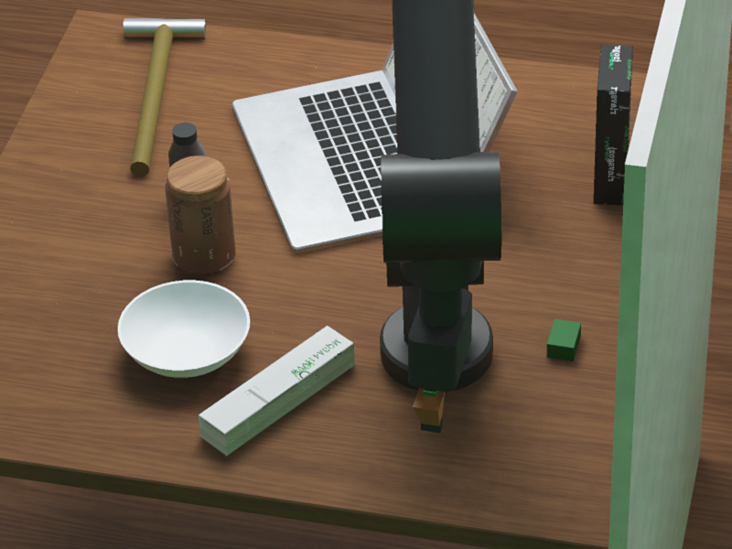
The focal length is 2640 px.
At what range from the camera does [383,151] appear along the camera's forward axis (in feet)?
11.08

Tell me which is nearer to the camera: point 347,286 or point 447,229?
point 447,229

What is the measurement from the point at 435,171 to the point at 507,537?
24.38 inches

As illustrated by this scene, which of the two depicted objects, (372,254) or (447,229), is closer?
(447,229)

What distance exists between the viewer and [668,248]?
2882 millimetres

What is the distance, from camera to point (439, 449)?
2.99 meters

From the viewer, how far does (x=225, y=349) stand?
311.3cm

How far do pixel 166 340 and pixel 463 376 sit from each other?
36.2 cm

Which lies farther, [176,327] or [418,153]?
[176,327]

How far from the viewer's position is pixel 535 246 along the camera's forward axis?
3.25 m

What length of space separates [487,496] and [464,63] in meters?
0.64

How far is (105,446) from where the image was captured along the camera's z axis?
3011 millimetres

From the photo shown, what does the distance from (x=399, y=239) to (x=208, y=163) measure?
800mm

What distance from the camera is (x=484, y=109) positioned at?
3234mm

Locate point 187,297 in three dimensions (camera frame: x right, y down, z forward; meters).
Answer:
(-0.214, 0.028, 3.156)

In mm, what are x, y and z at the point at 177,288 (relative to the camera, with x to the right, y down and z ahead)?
(-226, 17, 3152)

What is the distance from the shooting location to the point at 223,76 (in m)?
3.52
